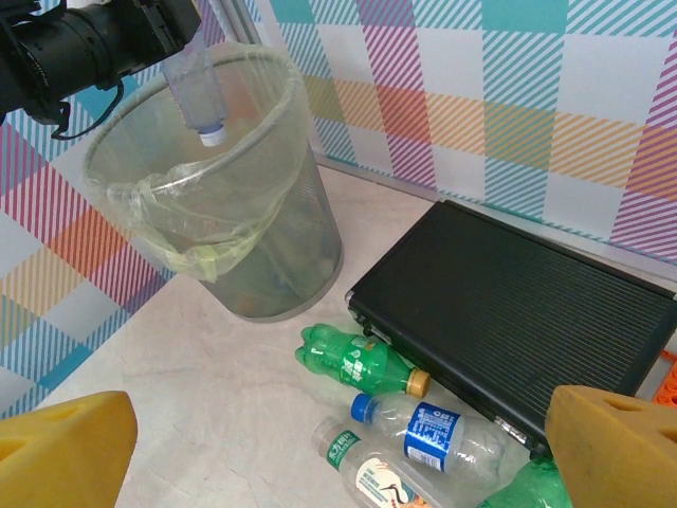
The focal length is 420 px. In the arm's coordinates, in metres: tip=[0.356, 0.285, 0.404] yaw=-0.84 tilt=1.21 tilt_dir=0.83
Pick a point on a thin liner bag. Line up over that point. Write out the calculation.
Thin liner bag: pixel (180, 228)
Going straight down, the gripper lands: below the picture
Gap right in the picture ≈ -0.195 m
Gap up in the picture ≈ 0.256 m
Picture right, in the arm's axes = (cos(yaw), sin(yaw)) = (cos(-0.84), sin(-0.84)) = (0.667, -0.745)
Picture up, in the arm's axes = (-sin(yaw), cos(yaw)) = (0.745, 0.667)
Move = gap right · picture right + gap up · picture up = -0.195 · (0.667, -0.745) + 0.256 · (0.745, 0.667) = (0.061, 0.316) m
Target = tip + move = (0.356, 0.285) + (0.061, 0.316) = (0.417, 0.601) m
Distance to move = √(0.061² + 0.316²) = 0.322 m
Lined up to begin with (within 0.02 m)? 0.322 ≥ 0.02, so no
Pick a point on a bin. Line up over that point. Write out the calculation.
Bin: pixel (286, 101)
Going straight down, the gripper lands: below the picture
Gap right in the picture ≈ -0.078 m
Gap up in the picture ≈ 0.360 m
Picture right, in the arm's axes = (cos(yaw), sin(yaw)) = (cos(-0.84), sin(-0.84)) = (0.667, -0.745)
Picture up, in the arm's axes = (-sin(yaw), cos(yaw)) = (0.745, 0.667)
Move = gap right · picture right + gap up · picture up = -0.078 · (0.667, -0.745) + 0.360 · (0.745, 0.667) = (0.216, 0.298) m
Target = tip + move = (0.356, 0.285) + (0.216, 0.298) = (0.572, 0.583) m
Distance to move = √(0.216² + 0.298²) = 0.368 m
Lined up to begin with (within 0.02 m)? 0.368 ≥ 0.02, so no
